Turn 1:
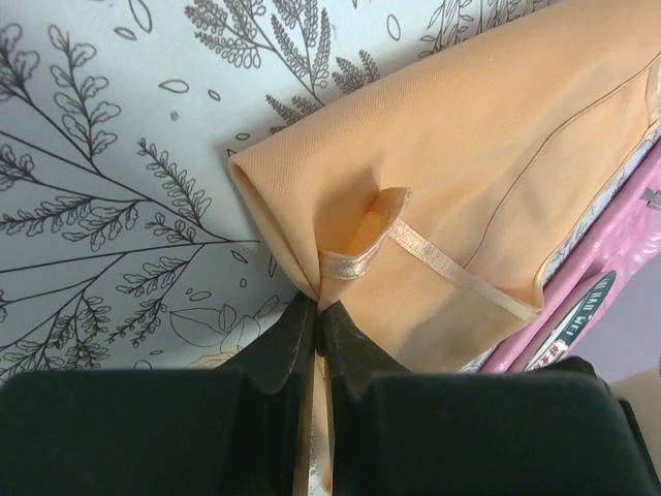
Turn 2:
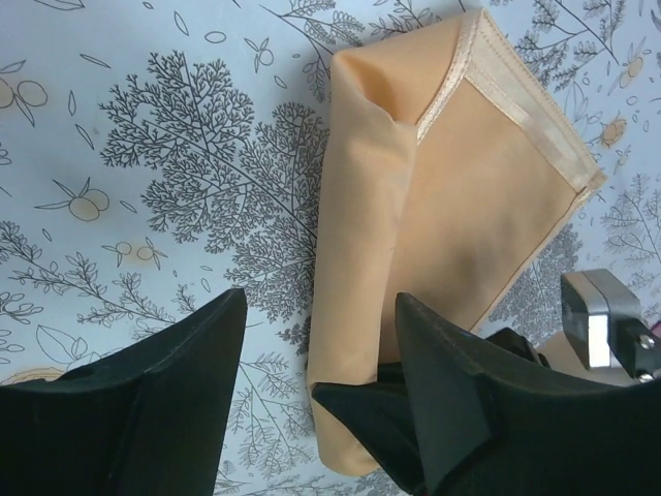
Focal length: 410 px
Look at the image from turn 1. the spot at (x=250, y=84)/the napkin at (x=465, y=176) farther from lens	The napkin at (x=465, y=176)
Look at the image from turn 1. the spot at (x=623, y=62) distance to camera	20.6cm
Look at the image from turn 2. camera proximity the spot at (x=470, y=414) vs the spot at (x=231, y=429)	The spot at (x=470, y=414)
